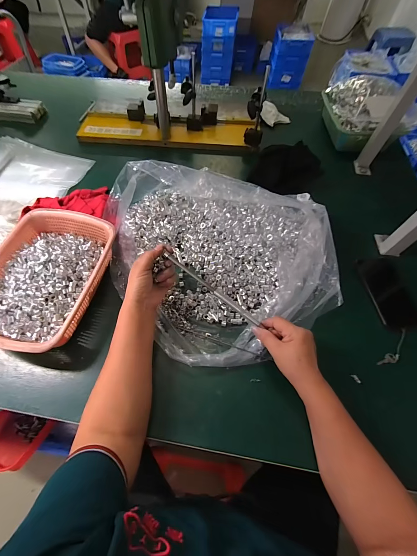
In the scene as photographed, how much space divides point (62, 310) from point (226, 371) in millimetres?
325

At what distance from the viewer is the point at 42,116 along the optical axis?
33.37 inches

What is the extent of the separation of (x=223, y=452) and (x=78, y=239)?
49.6cm

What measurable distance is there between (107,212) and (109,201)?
0.03 m

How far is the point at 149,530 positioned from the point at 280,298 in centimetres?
39.7

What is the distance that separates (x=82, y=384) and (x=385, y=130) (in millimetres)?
898

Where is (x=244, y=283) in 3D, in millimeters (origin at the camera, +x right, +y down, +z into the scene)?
(74, 13, 530)

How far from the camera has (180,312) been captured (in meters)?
0.49

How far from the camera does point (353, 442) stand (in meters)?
0.35

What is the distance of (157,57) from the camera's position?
0.58 m

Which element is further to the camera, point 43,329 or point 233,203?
point 233,203

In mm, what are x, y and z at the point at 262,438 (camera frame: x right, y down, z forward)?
(83, 256, 401)

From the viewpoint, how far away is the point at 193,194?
61.2 cm

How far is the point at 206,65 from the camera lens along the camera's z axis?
7.105ft

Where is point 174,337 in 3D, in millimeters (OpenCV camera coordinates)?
(-67, 114, 464)

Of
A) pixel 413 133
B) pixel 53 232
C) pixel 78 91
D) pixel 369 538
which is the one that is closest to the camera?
pixel 369 538

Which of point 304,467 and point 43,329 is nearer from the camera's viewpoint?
point 304,467

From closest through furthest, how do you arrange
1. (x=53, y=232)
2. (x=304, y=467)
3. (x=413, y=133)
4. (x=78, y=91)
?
(x=304, y=467), (x=53, y=232), (x=78, y=91), (x=413, y=133)

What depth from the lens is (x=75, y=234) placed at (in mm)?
547

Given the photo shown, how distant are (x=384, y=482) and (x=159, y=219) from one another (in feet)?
1.91

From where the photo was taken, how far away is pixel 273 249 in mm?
558

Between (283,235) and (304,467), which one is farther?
(283,235)

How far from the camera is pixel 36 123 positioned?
0.85 m
